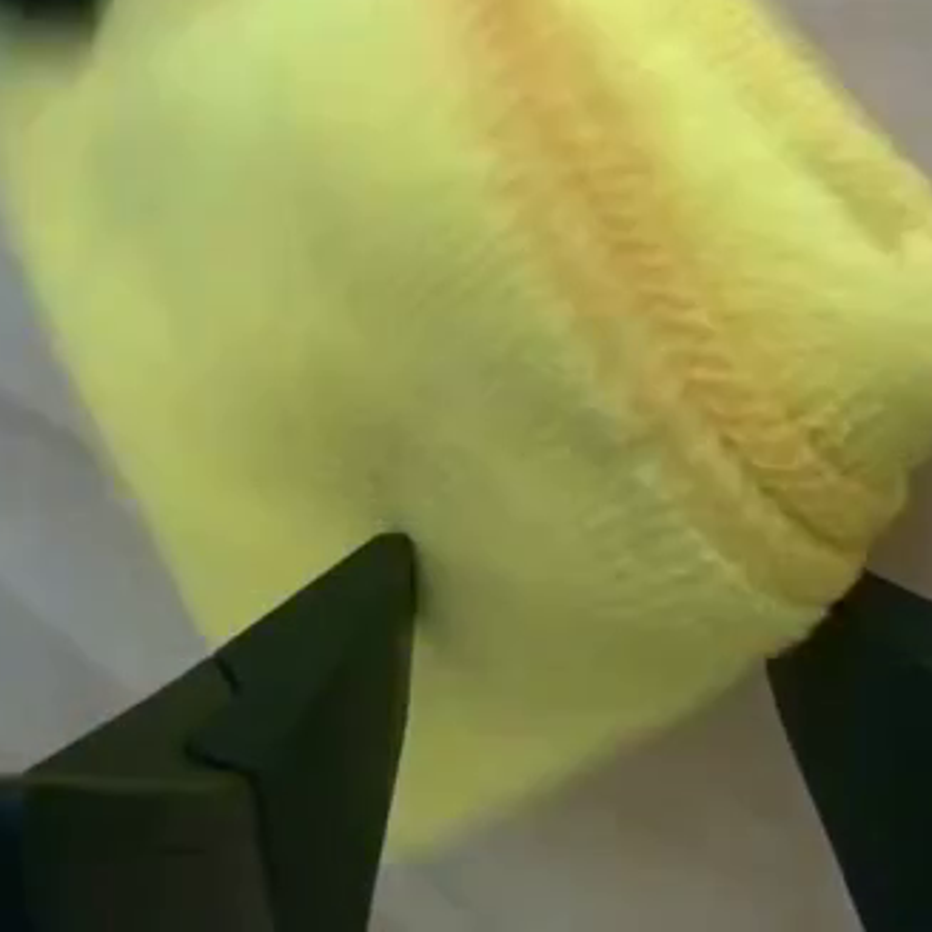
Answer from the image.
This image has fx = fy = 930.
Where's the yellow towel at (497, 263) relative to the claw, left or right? Left
